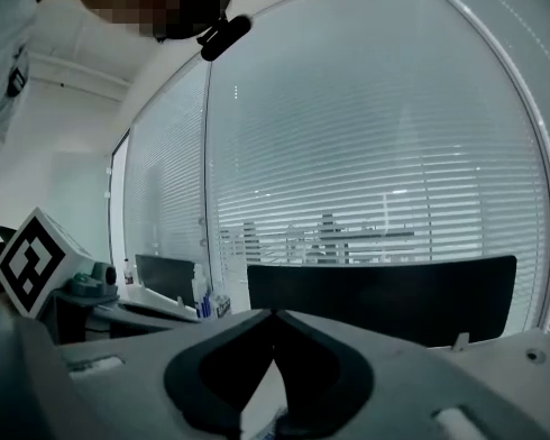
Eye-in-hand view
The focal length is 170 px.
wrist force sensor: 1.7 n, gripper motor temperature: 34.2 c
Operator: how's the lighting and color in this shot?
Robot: a bit dim, with a cool greenish tint
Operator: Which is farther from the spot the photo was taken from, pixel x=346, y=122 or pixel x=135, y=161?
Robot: Pixel x=135, y=161.
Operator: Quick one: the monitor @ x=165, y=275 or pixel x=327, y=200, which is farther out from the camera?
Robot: The monitor @ x=165, y=275.
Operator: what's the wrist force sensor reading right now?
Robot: the wrist force sensor reads 1.7 n.
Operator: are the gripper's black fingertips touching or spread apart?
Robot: the tips are touching, or very nearly so.
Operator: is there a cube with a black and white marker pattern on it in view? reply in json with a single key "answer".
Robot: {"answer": "yes"}
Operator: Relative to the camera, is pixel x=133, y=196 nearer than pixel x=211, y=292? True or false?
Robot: False.
